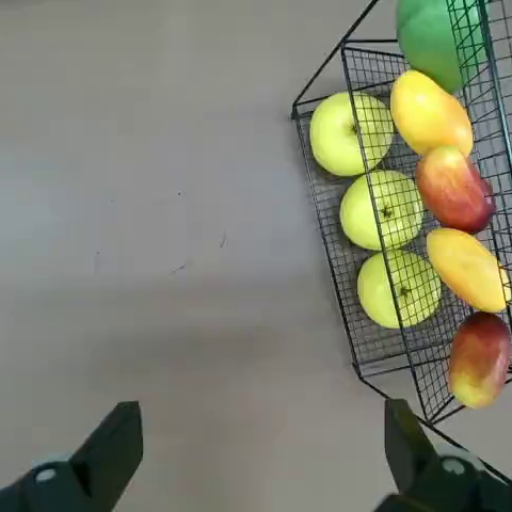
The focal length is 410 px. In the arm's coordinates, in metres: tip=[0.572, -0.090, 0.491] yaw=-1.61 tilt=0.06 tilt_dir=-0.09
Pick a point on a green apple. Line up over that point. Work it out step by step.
Green apple: at (334, 139)
Spot straight below the gripper: (284, 276)
Gap right in the picture ≈ 0.068 m
Gap up in the picture ≈ 0.186 m
Picture right, in the arm's axes = (cos(yaw), sin(yaw)) = (cos(-1.61), sin(-1.61)) = (-0.039, -0.999)
Picture up, in the arm's axes = (-sin(yaw), cos(yaw)) = (0.999, -0.039)
Move = gap right × picture right + gap up × picture up = 0.068 × (-0.039, -0.999) + 0.186 × (0.999, -0.039) = (0.183, -0.075) m
Target = tip + move = (0.572, -0.090) + (0.183, -0.075) = (0.755, -0.165) m
Distance to move = √(0.183² + (-0.075)²) = 0.198 m
Lined up before the move (within 0.02 m)? 0.198 ≥ 0.02, so no
